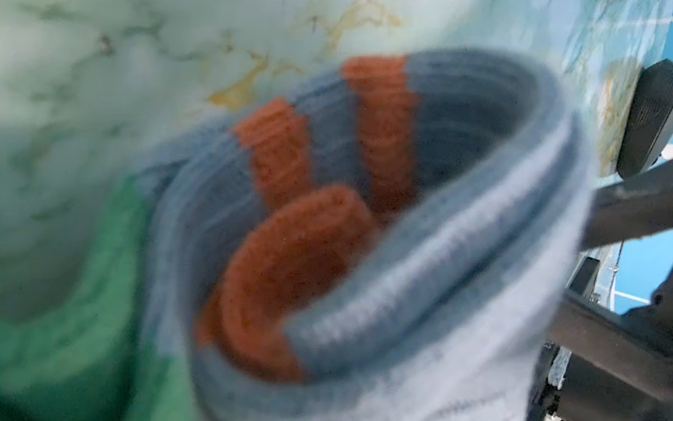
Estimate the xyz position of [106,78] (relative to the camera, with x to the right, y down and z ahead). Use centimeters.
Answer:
(-2.7, -1.5, 5.5)

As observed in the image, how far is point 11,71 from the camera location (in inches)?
1.82

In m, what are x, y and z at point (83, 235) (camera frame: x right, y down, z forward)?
(-0.031, 0.003, 0.057)

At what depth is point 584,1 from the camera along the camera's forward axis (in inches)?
8.38

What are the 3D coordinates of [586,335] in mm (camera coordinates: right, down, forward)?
(53, 25, 111)

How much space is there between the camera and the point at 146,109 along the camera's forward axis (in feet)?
0.197

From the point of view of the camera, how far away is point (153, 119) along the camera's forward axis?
61 mm

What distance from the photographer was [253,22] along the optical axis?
2.78 inches

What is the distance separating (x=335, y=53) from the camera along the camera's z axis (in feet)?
0.289

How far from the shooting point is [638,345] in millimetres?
117

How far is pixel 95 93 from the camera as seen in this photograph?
0.054 meters

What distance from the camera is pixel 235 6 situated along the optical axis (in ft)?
0.220
